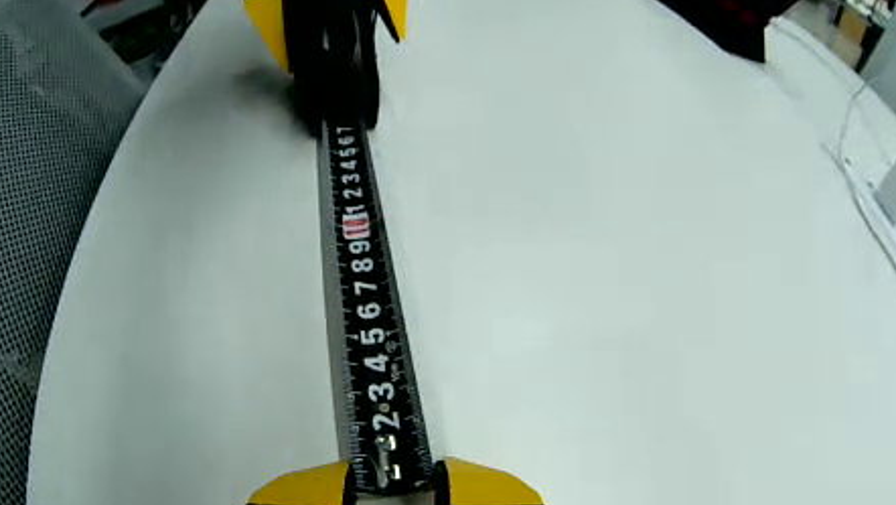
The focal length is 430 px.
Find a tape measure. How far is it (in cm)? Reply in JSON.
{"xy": [388, 453], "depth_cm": 11.6}
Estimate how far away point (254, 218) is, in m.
0.196
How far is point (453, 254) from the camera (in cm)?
17.8
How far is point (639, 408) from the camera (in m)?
0.132
